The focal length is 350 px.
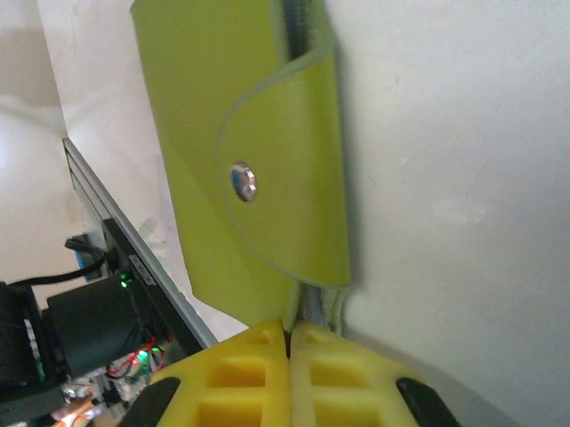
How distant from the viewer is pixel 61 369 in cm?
22.6

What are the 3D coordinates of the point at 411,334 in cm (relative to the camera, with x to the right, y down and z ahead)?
(2.8, 2.6, 7.6)

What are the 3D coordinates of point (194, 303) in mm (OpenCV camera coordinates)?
(-50, 51, 196)

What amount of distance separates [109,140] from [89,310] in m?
0.123

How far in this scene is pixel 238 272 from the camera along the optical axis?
11.0cm

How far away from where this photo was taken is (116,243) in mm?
293

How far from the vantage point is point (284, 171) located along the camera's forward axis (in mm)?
74

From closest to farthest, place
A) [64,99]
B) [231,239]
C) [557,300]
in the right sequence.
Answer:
[557,300] < [231,239] < [64,99]

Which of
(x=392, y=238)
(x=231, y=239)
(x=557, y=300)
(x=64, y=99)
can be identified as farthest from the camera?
(x=64, y=99)

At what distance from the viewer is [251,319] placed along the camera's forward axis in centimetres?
11.1

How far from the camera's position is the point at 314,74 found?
0.065 metres

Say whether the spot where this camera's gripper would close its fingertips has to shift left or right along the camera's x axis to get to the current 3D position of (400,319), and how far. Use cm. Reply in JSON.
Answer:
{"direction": "right", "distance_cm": 2.5}

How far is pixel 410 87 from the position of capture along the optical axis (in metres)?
0.062

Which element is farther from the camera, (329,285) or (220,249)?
(220,249)

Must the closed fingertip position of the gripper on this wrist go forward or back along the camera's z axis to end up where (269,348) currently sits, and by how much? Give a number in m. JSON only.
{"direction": "back", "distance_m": 0.018}

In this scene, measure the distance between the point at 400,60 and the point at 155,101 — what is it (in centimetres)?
9.1

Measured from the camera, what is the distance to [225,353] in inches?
2.87

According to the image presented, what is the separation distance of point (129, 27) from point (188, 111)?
96 millimetres

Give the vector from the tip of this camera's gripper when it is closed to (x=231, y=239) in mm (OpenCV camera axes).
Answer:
(-17, -26, 13)

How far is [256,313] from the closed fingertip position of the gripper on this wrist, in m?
0.017

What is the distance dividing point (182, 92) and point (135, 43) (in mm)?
84

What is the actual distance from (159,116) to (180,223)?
0.133 ft

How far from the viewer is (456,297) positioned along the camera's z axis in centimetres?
6.5

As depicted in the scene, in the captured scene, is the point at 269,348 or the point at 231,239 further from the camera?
the point at 231,239

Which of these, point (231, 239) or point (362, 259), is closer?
point (362, 259)

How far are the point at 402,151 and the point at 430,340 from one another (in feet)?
0.129

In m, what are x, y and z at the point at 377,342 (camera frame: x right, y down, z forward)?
(0.023, 0.032, 0.085)
